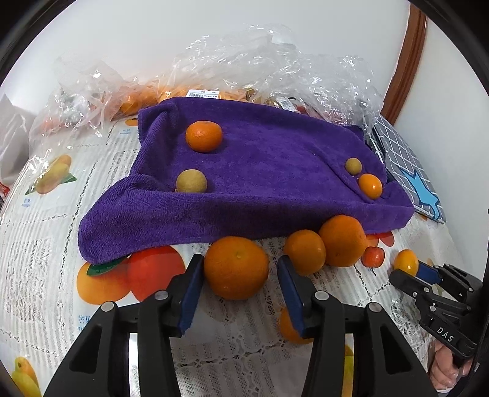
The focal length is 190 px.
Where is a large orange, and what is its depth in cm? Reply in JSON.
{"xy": [235, 264], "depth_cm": 10.0}
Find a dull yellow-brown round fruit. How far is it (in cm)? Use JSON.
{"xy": [191, 181], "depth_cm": 14.3}
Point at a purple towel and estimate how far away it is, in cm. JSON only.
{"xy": [277, 175], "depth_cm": 20.0}
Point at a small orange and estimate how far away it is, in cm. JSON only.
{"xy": [202, 135], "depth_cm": 18.2}
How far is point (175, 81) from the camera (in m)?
0.27
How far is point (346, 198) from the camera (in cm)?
20.4
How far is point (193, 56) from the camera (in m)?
0.26
